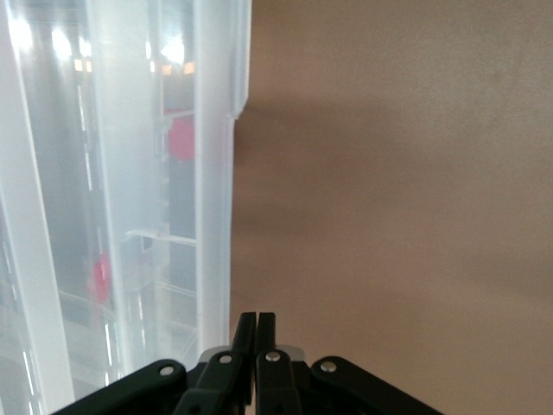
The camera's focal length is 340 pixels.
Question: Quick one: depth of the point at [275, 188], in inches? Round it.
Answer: Its depth is about 12 inches.

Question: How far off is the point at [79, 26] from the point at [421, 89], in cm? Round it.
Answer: Best guess: 23 centimetres.

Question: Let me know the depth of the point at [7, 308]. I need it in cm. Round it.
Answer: Approximately 16 centimetres.

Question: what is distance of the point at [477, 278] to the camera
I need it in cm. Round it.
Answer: 28 centimetres from the camera.

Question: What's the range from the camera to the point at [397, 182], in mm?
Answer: Around 278 millimetres.

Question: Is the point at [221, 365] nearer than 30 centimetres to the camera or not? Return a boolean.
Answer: true

